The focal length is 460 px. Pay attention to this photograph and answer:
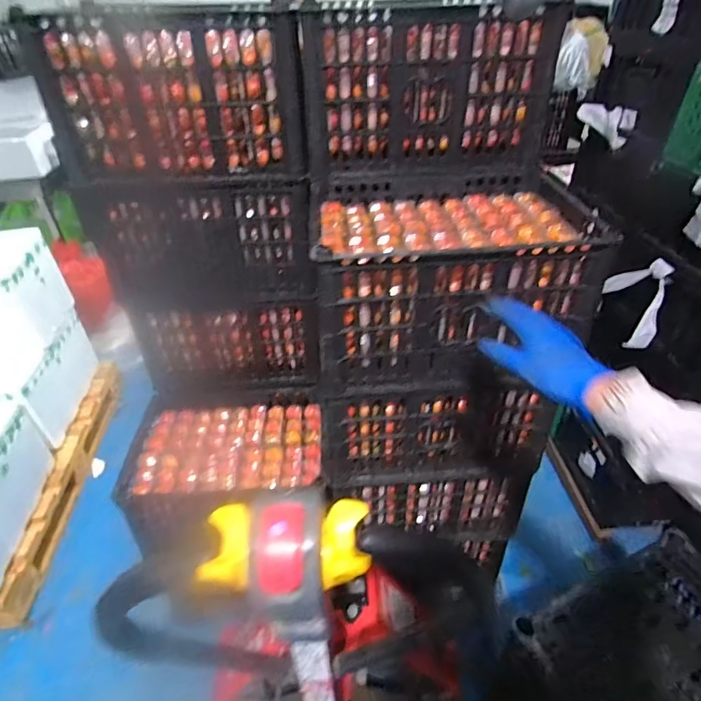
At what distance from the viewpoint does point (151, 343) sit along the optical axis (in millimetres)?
1117

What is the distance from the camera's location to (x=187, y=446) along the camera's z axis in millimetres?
1119

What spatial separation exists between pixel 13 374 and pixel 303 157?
133.8 cm

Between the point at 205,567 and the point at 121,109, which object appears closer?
the point at 205,567

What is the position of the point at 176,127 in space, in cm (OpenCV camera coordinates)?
(-32.6, -41.8, 86.2)

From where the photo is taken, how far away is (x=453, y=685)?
1223 mm

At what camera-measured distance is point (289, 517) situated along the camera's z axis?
1.247 feet

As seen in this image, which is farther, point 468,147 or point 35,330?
point 35,330

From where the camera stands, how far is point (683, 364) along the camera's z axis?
106.4 cm

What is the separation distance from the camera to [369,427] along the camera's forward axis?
93.2cm

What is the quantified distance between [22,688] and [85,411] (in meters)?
0.93

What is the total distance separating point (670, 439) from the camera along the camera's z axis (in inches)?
16.14

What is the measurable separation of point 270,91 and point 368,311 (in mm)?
445

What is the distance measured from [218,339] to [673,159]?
1.14 metres

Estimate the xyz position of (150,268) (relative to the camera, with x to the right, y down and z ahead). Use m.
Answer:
(-0.448, -0.185, 1.029)

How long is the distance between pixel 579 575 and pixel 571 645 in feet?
2.10

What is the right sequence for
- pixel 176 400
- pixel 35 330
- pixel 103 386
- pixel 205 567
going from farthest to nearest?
pixel 103 386 > pixel 35 330 > pixel 176 400 > pixel 205 567

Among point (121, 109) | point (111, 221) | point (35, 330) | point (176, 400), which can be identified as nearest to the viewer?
point (121, 109)

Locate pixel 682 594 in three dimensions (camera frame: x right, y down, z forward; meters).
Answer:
(0.714, 0.525, 0.987)

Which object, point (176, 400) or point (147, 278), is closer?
point (147, 278)

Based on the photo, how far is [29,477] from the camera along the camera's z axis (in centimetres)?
151.3

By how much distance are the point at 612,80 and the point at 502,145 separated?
1.899 feet

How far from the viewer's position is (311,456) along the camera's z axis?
1.10 metres
